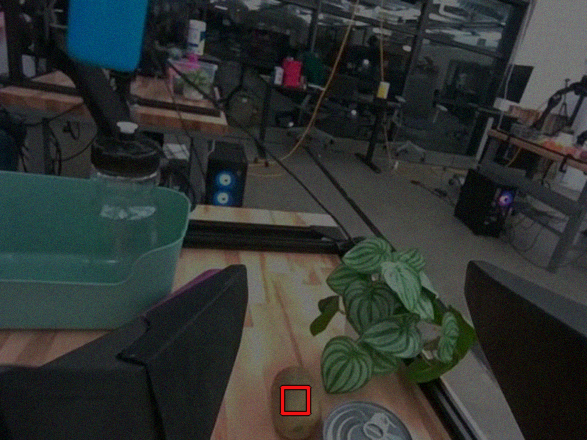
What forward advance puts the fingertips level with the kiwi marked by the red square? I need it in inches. 7.8 in
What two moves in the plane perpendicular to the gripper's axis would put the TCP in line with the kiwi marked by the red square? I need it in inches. Left 1.7 in / down 9.3 in
